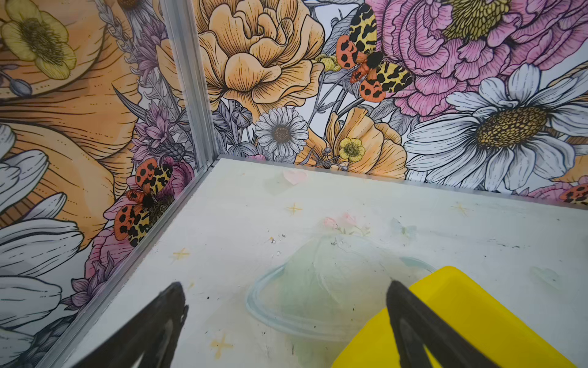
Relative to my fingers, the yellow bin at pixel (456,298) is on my right.
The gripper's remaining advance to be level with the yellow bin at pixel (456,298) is 8.8 cm.
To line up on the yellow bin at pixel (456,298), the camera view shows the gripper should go down.
